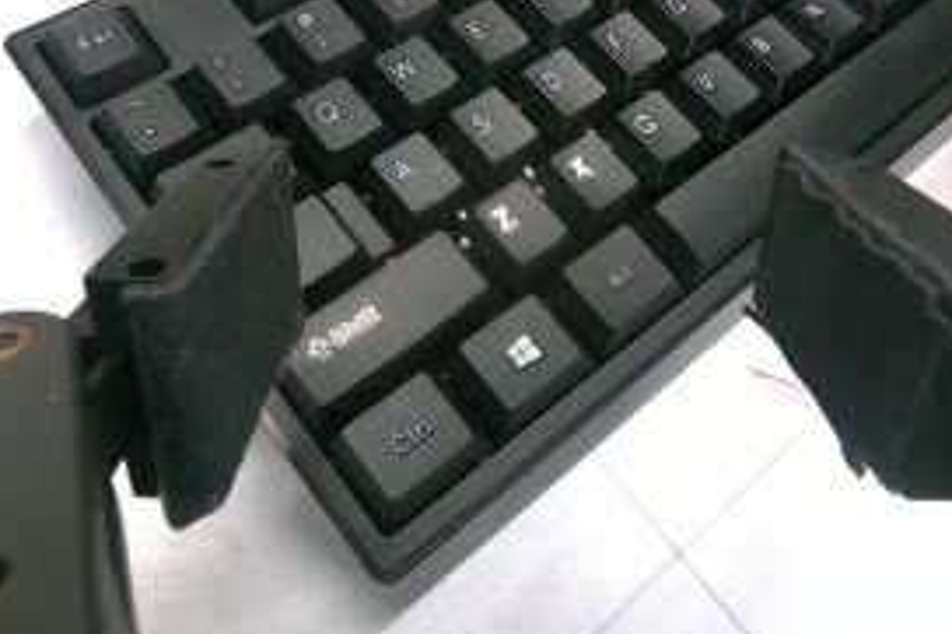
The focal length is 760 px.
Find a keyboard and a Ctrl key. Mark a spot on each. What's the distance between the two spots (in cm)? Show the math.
Keyboard: at (537, 33), depth ≈ 16.3 cm
Ctrl key: at (411, 450), depth ≈ 12.1 cm
Offset in the image plane ≈ 8.3 cm
Depth offset = 16.3 − 12.1 = 4.2 cm
Distance = √(offset in the image plane² + depth offset²) = √(8.3² + 4.2²) = 9.3 cm
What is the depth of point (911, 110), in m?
0.171
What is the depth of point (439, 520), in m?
0.119
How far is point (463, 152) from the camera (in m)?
0.148
